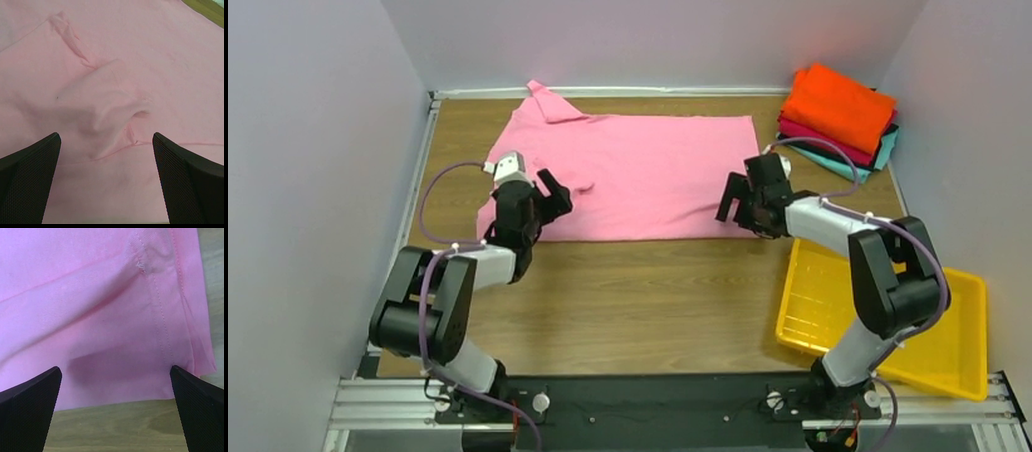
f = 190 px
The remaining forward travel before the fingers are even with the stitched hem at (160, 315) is 2.8 centimeters.
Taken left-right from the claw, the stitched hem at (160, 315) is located 3.4 centimeters right.
